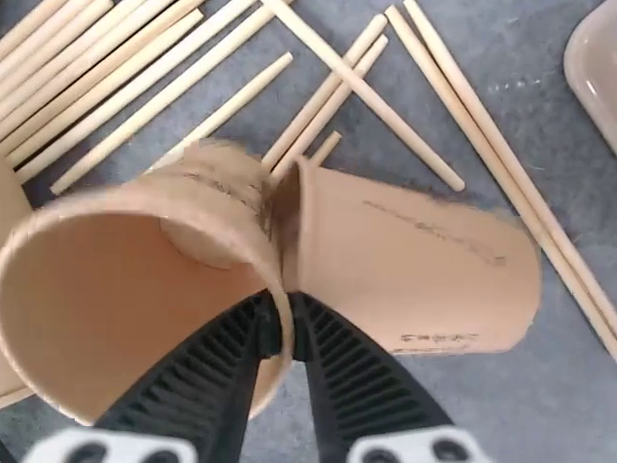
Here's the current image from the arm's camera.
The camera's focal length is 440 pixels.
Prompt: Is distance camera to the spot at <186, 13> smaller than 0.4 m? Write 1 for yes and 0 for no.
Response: 1

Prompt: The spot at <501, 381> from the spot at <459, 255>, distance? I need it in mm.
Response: about 90 mm

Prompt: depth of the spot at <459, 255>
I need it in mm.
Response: about 167 mm

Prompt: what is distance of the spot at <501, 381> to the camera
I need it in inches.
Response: about 8.5 in

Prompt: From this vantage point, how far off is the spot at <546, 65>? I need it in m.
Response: about 0.181 m

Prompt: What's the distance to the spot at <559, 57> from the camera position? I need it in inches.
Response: about 7.1 in

